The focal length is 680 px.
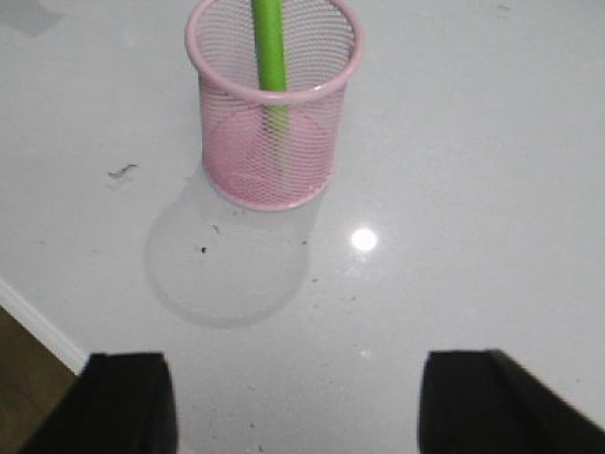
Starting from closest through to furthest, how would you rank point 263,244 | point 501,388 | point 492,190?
point 501,388
point 263,244
point 492,190

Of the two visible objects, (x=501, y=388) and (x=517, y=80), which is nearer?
(x=501, y=388)

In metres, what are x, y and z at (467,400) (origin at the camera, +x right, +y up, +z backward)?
(0.024, -0.025, -0.101)

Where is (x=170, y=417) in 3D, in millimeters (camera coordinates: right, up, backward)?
(-22, -31, -113)

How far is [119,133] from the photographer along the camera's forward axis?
0.430 meters

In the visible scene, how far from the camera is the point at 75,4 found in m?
0.489

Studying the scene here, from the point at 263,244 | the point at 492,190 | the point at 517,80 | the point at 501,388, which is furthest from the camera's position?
the point at 517,80

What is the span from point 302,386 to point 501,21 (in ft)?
1.054

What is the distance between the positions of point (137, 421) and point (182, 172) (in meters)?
0.333

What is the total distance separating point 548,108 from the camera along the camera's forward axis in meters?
0.468

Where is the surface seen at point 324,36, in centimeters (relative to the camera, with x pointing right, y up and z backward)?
(1.2, 10.4, -37.1)

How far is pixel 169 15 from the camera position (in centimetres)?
49.1

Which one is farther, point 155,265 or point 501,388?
point 155,265

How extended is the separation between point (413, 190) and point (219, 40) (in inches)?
5.83

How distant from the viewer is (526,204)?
1.388 feet

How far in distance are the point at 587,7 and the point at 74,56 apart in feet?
1.250

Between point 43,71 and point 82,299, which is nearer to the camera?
point 82,299

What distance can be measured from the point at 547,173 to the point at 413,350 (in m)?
0.156

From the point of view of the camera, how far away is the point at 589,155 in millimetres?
448

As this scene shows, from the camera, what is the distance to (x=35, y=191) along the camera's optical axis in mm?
401

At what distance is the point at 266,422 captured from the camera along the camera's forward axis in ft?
1.112

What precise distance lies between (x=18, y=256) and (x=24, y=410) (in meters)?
0.776

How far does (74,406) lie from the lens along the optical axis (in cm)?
9.7
